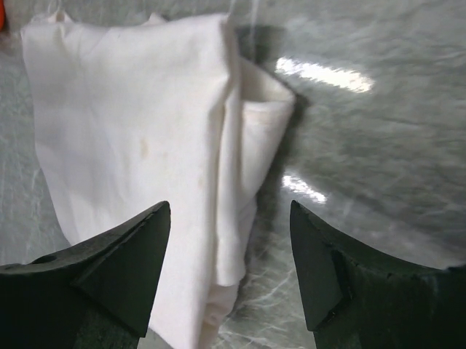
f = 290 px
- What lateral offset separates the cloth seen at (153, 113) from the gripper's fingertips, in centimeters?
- It's 5.5 cm to the left.
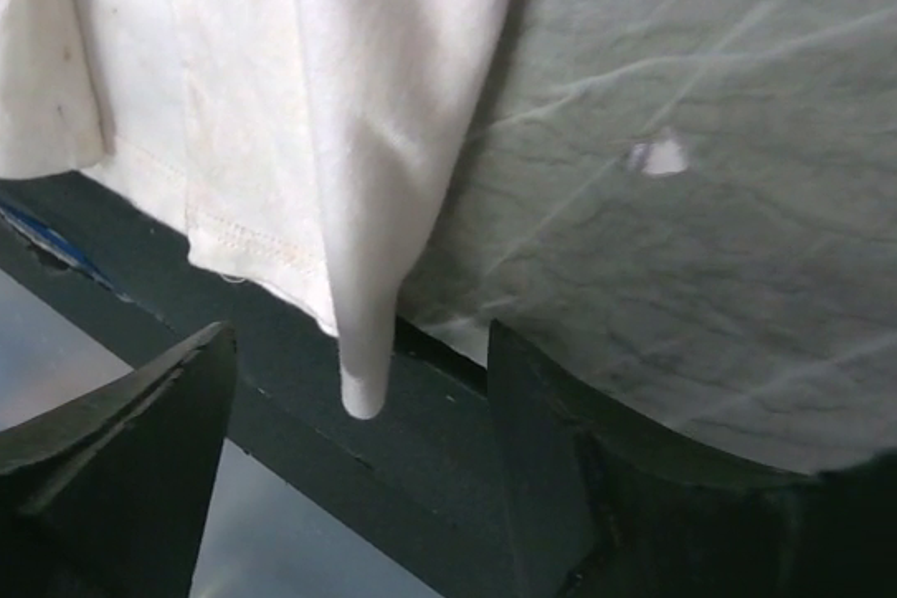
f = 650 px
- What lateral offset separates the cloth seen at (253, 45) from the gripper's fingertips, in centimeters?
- It's 2.5 cm to the left.
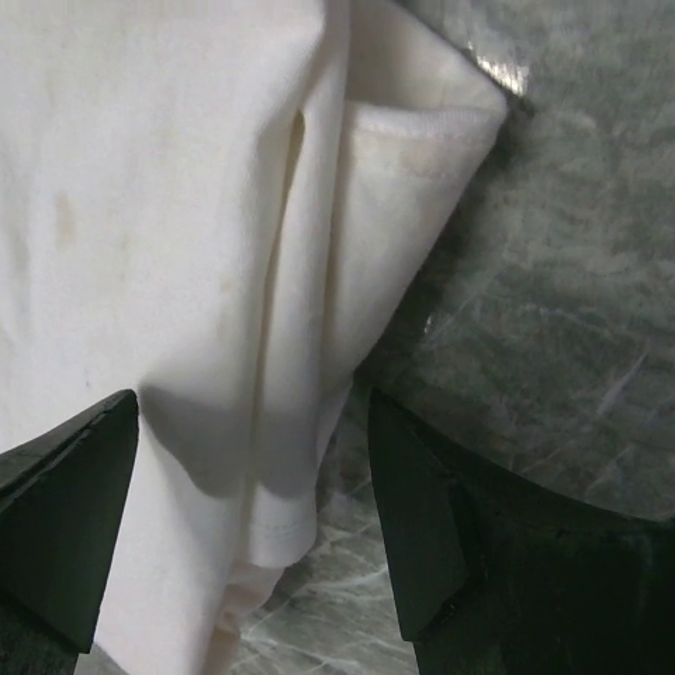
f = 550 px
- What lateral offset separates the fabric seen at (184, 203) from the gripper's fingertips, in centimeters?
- It's 1.4 cm to the left.
